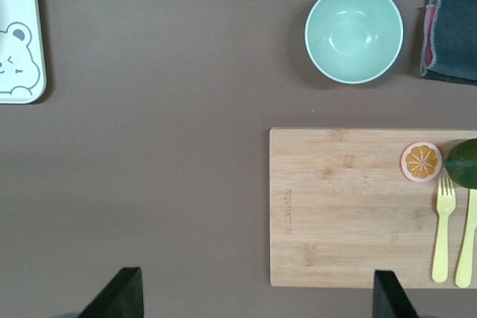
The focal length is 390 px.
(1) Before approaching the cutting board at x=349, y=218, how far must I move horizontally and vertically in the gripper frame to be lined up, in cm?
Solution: 10.4 centimeters to the right, 10.5 centimeters down.
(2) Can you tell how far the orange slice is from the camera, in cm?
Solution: Around 54.2 centimeters.
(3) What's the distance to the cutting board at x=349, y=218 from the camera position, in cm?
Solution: Around 56.6 centimeters.
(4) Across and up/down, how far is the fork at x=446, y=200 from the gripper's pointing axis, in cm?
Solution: 23.5 centimeters to the right, 7.3 centimeters down.
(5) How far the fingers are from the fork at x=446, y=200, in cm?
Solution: Around 44.8 centimeters.
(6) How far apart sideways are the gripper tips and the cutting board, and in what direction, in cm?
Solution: 10.4 centimeters to the right.
